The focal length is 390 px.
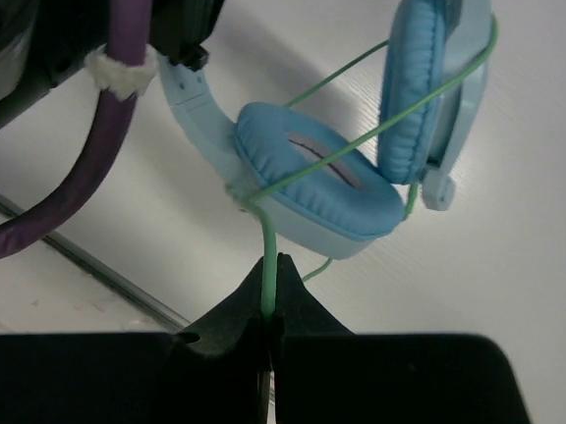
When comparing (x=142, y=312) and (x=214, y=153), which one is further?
(x=142, y=312)

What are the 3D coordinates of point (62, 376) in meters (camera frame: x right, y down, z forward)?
(-0.018, 0.013, 0.032)

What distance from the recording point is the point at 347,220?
0.221m

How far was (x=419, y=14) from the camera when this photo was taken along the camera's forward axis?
0.200m

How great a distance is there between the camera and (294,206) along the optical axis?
214 millimetres

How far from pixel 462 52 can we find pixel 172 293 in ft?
1.064

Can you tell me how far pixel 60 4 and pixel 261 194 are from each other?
0.125 metres

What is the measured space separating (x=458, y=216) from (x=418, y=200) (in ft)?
0.157

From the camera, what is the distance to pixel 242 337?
7.3 cm

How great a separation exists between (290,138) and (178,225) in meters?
0.193

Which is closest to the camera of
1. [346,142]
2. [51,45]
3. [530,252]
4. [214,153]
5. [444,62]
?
[51,45]

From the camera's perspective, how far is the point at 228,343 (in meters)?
0.068

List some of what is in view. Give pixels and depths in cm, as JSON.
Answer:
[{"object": "headphones", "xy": [317, 185], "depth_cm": 21.6}]

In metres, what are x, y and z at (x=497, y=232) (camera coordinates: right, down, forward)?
(0.229, 0.022, 0.407)

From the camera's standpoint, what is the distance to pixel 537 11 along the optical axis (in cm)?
38.4

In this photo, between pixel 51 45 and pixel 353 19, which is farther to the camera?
pixel 353 19

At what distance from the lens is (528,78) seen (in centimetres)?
39.1

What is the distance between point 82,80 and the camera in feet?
1.181
